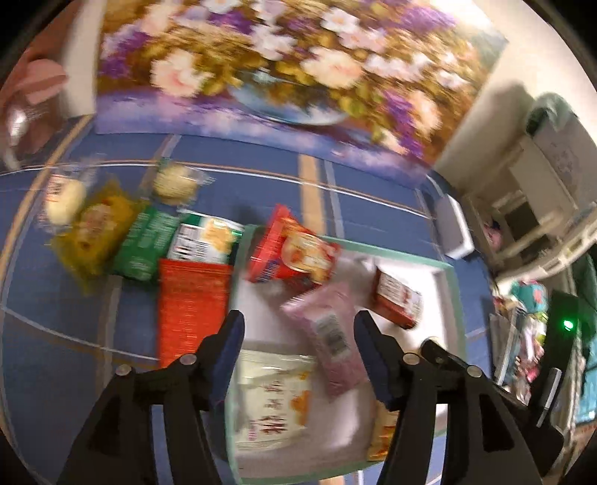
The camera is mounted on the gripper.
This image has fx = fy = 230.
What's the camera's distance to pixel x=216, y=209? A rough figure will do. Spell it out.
Nine inches
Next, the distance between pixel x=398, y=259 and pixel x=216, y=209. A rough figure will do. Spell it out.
Nine inches
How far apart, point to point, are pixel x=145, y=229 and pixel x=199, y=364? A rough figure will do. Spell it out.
Six inches
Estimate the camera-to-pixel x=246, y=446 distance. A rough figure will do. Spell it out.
Five inches
